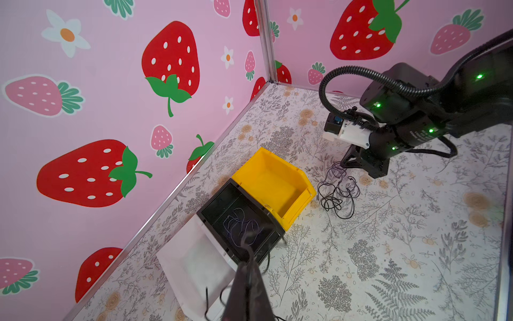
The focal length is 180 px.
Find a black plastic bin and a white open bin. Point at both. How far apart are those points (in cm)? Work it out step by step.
Black plastic bin: pixel (216, 202), depth ≈ 45.8 cm
White open bin: pixel (191, 258), depth ≈ 46.2 cm
Difference in the image plane ≈ 15.1 cm
Depth difference = 46.2 - 45.8 = 0.4 cm
Total distance = sqrt(difference in the image plane^2 + depth difference^2) = sqrt(15.1^2 + 0.4^2) = 15.1 cm
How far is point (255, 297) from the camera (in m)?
0.069
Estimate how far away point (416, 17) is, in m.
0.442
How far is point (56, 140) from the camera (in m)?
0.358
